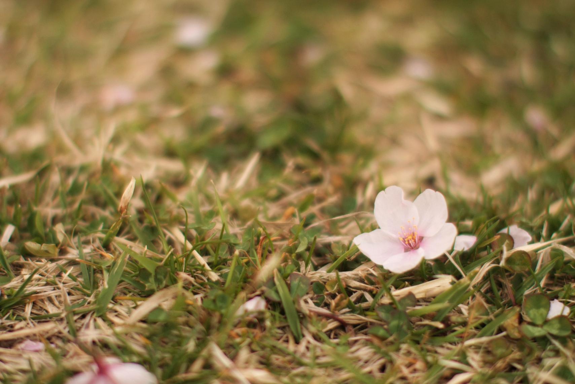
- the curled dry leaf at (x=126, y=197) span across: 3 mm
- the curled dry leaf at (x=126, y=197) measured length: 13 mm
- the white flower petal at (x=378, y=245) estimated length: 16 mm
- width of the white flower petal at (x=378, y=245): 11 mm
